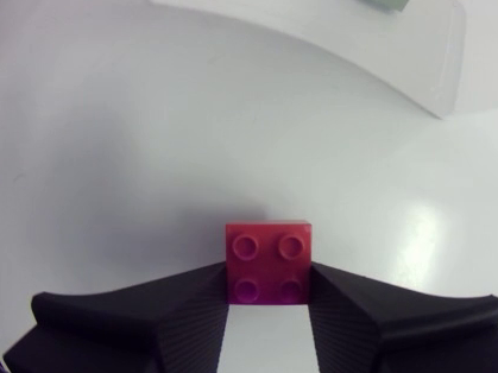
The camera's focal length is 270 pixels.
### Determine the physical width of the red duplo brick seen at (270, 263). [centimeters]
It measures about 3.1 cm.

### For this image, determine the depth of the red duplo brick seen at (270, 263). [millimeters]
97 mm or so.

